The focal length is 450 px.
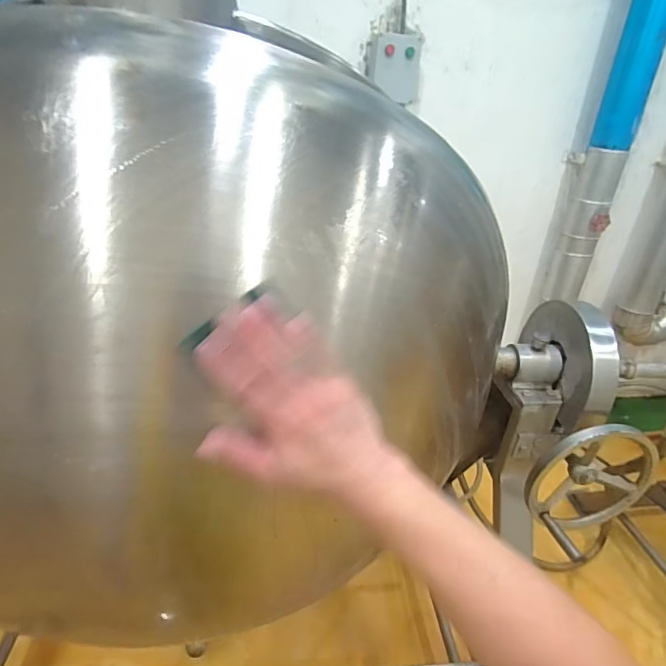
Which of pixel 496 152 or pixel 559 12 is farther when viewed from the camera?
pixel 496 152

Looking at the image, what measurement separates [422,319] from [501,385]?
39.4 centimetres

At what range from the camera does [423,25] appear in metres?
1.41

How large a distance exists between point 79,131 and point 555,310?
83.6 cm

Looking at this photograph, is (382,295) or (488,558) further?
(382,295)

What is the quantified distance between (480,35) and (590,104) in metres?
0.47

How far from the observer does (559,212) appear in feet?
5.88

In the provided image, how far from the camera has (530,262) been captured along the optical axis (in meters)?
1.92

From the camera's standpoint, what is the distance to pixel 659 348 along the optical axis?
7.385 feet

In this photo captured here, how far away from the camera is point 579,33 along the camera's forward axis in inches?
58.03

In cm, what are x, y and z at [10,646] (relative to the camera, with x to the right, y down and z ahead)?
(-91.7, 89.3, 128.3)

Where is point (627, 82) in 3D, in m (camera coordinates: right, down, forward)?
(0.959, -0.817, 1.468)

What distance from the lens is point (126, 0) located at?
458 mm

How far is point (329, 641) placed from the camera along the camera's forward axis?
5.065 feet

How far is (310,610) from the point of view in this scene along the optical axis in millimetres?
1546

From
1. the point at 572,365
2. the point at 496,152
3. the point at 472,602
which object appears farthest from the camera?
the point at 496,152

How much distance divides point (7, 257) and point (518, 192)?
1750mm

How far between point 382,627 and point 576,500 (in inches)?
38.70

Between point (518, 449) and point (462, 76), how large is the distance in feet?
4.17

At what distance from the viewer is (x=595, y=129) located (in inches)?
62.73

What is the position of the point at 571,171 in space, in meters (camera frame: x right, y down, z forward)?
(0.898, -0.608, 1.696)

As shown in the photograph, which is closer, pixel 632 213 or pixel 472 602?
pixel 472 602

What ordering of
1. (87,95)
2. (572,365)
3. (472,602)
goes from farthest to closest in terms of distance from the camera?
(572,365) → (87,95) → (472,602)
